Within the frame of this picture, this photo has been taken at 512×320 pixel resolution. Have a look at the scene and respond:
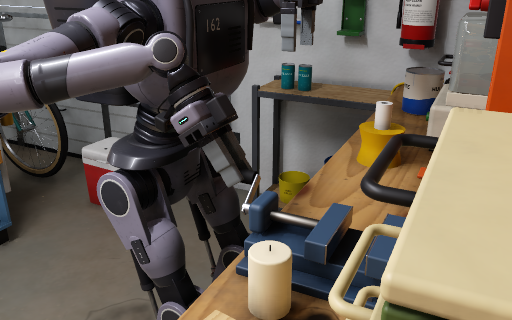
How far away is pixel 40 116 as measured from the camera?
350.1 cm

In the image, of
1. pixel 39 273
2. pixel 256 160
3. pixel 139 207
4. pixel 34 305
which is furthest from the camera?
pixel 256 160

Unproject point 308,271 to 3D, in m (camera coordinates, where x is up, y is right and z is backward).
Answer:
(-0.146, 0.069, -0.621)

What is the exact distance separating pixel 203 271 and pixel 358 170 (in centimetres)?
134.4

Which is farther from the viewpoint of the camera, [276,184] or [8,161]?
[8,161]

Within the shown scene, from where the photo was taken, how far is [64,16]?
1092 mm

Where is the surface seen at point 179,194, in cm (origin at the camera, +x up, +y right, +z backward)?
(-9.3, -20.7, -128.9)

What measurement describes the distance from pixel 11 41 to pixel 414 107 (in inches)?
120.15

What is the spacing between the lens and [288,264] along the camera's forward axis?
54.3 cm

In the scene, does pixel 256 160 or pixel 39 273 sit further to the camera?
pixel 256 160

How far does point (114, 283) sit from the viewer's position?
2.073 m

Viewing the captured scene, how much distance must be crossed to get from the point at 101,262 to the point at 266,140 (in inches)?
44.43

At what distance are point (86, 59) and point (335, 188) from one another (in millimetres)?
494

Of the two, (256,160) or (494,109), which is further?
(256,160)

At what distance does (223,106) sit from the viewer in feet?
2.273

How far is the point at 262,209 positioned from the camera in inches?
25.61

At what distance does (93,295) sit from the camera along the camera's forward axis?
1.996 metres

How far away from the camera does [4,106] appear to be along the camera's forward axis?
687 millimetres

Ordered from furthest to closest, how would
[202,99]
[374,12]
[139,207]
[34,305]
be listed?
[374,12], [34,305], [139,207], [202,99]

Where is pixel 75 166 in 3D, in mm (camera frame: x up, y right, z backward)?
(-45, -1258, -3319)

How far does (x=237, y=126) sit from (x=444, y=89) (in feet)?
5.725

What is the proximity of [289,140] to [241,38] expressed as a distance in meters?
1.553

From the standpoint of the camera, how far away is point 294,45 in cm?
95.7
